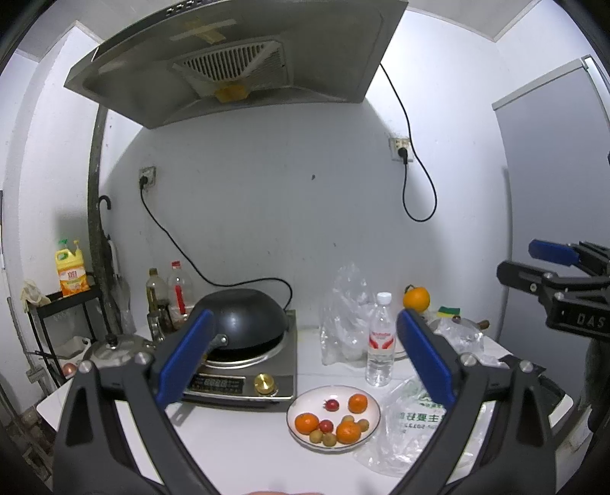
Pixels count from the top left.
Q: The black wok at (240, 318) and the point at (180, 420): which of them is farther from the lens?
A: black wok at (240, 318)
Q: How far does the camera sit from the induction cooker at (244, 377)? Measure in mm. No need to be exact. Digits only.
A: 423
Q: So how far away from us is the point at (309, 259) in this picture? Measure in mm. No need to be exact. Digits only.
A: 800
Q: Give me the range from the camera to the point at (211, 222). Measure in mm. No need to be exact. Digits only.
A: 795
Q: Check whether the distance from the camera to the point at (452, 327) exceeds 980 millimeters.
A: no
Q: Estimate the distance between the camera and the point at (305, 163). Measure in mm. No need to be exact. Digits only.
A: 770
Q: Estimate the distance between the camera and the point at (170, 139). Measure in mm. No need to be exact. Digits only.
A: 767
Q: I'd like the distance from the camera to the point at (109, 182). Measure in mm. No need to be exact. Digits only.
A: 784
